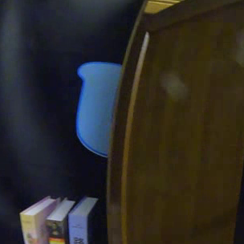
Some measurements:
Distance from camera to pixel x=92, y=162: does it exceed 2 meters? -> No
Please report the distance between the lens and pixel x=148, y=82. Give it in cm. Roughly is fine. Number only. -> 31
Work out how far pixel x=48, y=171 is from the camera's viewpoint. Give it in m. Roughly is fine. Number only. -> 0.78
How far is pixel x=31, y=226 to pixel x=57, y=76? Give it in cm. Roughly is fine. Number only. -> 51
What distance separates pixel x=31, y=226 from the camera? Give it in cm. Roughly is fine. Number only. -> 45
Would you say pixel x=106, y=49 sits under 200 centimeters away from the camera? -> Yes
